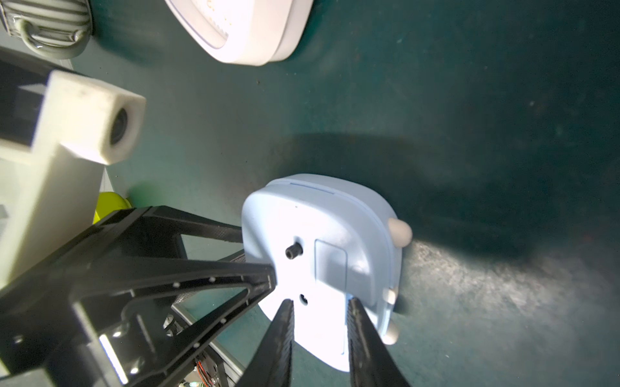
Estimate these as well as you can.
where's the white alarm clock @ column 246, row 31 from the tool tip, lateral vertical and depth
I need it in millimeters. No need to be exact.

To get to the white alarm clock @ column 246, row 31: 31 millimetres to the left, 103 millimetres up and 52 millimetres forward.

